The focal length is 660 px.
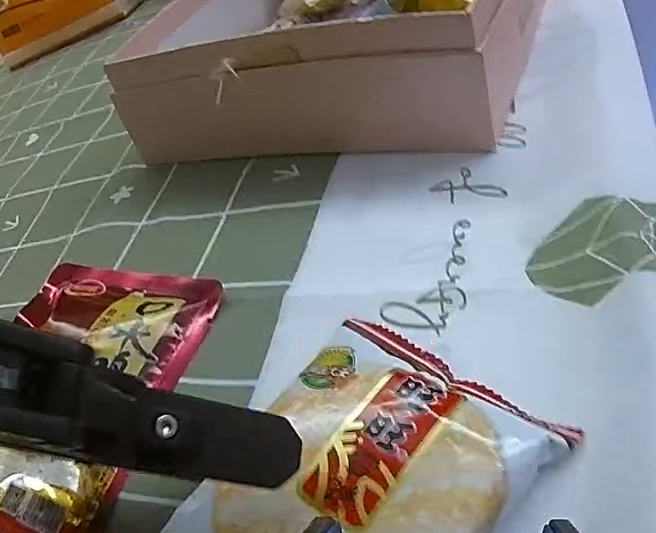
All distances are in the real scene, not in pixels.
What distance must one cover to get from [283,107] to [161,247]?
0.282 ft

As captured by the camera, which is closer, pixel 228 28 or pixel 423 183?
pixel 423 183

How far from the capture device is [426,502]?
0.156m

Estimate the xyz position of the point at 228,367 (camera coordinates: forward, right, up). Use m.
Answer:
(0.240, -0.037, -0.036)

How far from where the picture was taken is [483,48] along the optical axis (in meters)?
0.253

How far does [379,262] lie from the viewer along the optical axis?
255mm

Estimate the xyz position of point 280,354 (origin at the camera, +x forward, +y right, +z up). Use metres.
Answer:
(0.237, -0.017, -0.031)

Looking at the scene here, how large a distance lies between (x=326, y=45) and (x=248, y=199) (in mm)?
82

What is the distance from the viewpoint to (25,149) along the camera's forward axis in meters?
0.472

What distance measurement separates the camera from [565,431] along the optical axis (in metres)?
0.171

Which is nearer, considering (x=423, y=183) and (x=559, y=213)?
(x=559, y=213)

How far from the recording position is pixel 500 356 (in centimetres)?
20.4

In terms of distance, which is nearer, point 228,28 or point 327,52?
point 327,52

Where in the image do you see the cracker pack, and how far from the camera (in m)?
[383, 478], 0.162 m

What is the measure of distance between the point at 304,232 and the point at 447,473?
0.475 ft

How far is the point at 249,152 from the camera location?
0.336m

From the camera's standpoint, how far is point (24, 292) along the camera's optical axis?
1.081 ft
